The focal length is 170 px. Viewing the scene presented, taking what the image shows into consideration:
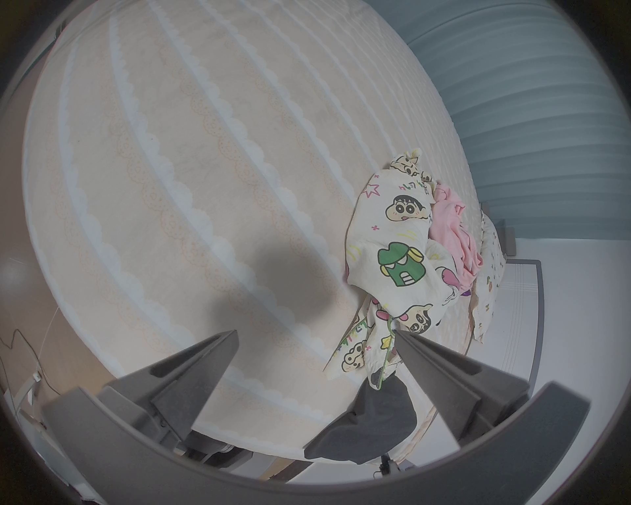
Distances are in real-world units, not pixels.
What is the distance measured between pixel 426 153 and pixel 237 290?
1.583 ft

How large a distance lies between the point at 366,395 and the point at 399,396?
92mm

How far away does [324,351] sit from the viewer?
0.186 metres

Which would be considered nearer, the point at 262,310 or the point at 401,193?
the point at 262,310

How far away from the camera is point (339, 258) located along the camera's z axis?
0.637 feet

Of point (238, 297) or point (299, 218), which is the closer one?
point (238, 297)

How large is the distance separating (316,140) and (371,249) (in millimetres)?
139

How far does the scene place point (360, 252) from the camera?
0.584ft

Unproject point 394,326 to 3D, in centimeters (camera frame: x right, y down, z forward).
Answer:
(8.6, 8.0, 16.6)

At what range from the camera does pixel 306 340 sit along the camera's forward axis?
17.4 cm

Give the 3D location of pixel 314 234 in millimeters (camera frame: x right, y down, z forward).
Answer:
(0, -19, 176)

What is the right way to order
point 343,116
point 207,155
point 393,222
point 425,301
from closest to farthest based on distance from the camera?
1. point 207,155
2. point 425,301
3. point 393,222
4. point 343,116

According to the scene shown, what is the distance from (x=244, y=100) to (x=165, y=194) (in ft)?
0.399

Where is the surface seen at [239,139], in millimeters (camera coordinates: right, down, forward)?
(-69, -104, 133)

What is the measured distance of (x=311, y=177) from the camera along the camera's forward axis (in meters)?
0.173

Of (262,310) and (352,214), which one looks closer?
(262,310)

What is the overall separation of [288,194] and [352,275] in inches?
4.20

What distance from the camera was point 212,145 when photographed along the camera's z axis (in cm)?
12.1

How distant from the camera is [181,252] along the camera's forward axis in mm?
113

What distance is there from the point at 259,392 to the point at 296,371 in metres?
0.047

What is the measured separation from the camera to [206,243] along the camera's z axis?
12.3 centimetres

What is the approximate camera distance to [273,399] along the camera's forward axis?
15.0 centimetres

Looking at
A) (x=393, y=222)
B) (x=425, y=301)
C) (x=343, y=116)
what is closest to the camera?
(x=425, y=301)
